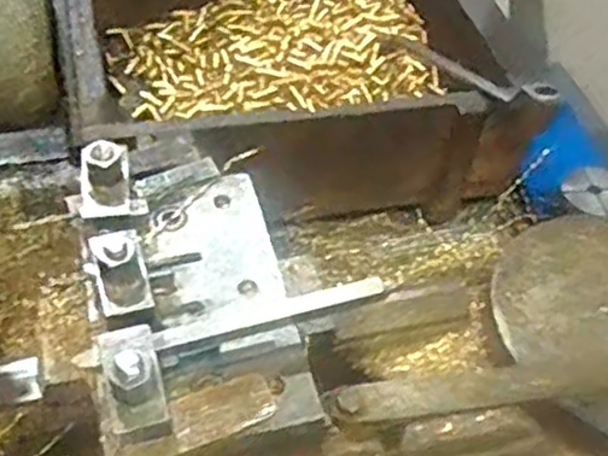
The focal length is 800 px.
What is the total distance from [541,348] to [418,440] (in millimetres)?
100

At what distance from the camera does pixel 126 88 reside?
817 mm

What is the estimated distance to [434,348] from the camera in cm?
56.4

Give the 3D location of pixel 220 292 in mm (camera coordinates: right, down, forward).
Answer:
(-49, 37, 468)

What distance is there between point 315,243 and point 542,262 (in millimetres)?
243

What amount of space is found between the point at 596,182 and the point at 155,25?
489 mm

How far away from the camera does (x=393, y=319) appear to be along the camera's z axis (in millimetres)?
568

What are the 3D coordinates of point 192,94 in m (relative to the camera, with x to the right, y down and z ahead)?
(-0.111, -0.133, 0.799)

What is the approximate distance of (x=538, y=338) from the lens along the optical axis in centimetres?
52.9

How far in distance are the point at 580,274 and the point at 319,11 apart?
419mm

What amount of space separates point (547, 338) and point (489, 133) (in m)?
0.23

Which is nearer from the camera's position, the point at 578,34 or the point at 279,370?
the point at 279,370

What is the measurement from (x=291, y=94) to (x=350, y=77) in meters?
0.07

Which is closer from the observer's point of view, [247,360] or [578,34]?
[247,360]

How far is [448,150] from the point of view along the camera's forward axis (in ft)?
2.33

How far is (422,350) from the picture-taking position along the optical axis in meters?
0.56

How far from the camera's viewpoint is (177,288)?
0.46 meters

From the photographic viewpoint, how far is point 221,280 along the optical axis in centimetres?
47.2

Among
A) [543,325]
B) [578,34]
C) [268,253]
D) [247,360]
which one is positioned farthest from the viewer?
[578,34]

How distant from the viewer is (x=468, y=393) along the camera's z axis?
1.591 ft

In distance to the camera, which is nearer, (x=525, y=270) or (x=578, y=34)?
(x=525, y=270)

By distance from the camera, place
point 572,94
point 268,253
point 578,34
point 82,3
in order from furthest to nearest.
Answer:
point 578,34 → point 572,94 → point 82,3 → point 268,253

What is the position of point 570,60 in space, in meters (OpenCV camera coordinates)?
(0.856, -0.538, 2.558)
